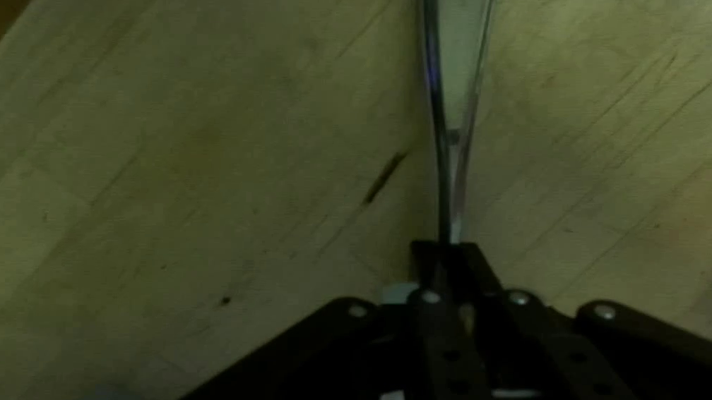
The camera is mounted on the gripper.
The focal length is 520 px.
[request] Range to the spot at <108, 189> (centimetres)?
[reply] 15.5
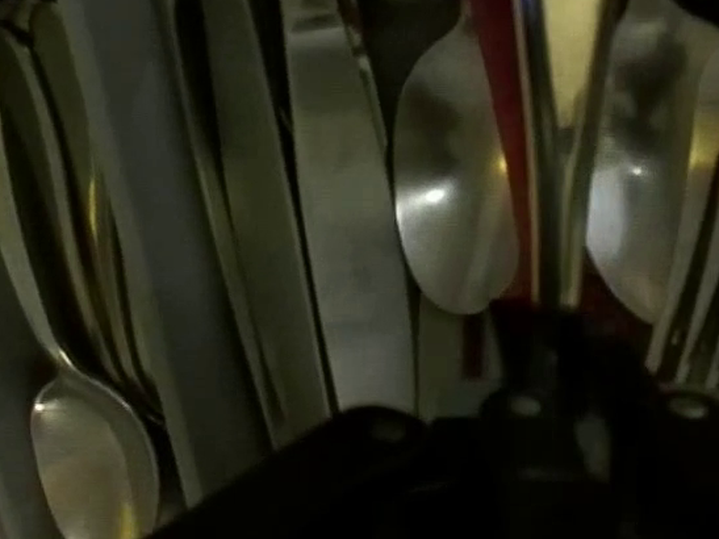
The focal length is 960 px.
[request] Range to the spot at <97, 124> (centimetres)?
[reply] 21.0
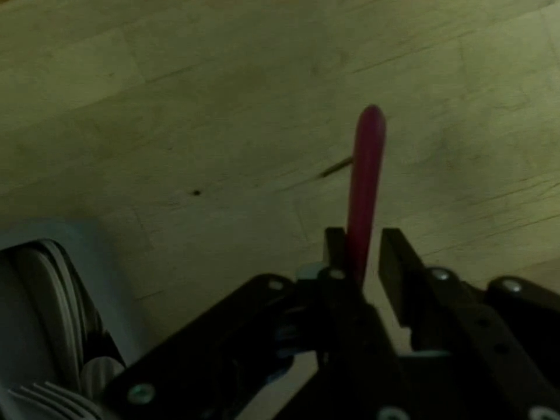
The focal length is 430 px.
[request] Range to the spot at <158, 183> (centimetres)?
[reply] 19.2
